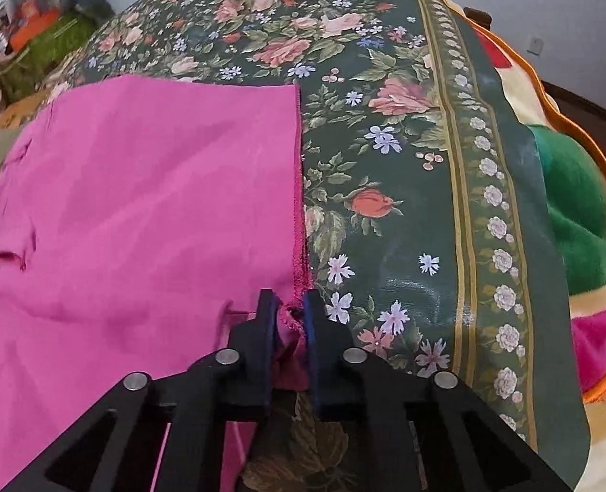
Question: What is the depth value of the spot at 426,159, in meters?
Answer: 0.147

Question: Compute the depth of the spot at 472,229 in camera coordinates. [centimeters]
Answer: 12.2

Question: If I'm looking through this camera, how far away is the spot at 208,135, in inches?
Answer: 7.5

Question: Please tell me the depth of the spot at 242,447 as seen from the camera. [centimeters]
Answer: 8.8

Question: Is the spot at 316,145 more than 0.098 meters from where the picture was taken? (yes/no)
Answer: yes

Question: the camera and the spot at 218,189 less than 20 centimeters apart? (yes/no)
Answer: yes

